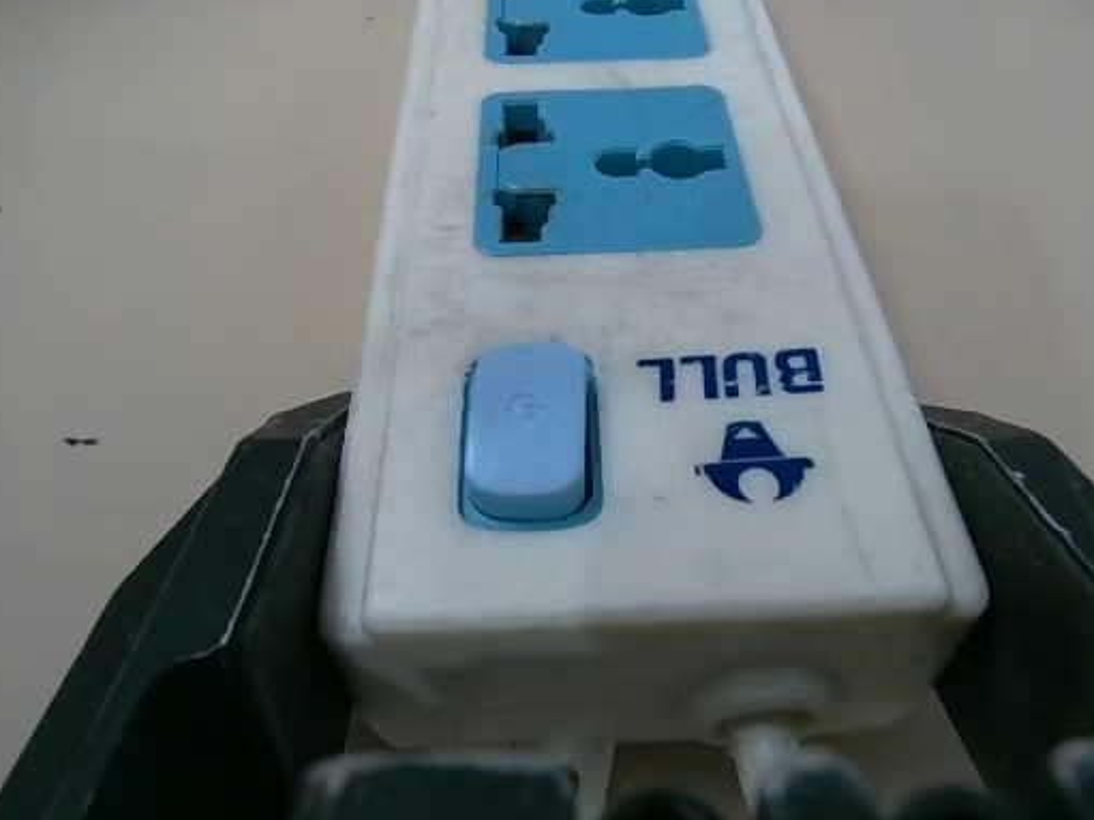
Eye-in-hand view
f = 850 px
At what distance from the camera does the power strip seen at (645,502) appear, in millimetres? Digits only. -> 71
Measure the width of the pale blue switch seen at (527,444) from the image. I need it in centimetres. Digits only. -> 1.0
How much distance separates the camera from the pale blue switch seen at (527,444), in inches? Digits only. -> 2.8
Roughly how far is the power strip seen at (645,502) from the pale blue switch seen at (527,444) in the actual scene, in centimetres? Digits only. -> 1.1
